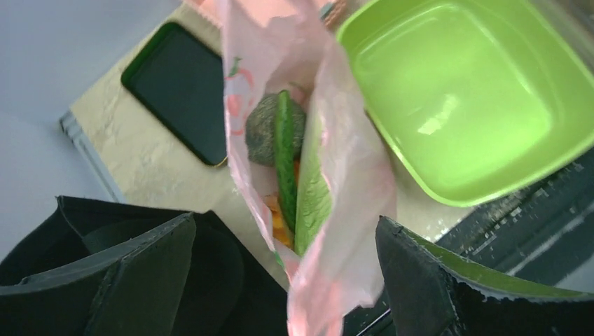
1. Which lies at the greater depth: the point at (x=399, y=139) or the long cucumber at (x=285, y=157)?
the point at (x=399, y=139)
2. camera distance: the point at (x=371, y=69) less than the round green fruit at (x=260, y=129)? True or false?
false
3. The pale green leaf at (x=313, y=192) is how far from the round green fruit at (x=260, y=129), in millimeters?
115mm
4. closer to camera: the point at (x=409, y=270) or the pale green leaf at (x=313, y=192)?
the point at (x=409, y=270)
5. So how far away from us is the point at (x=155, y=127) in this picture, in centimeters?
61.7cm
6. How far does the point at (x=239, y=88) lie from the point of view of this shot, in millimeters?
287mm
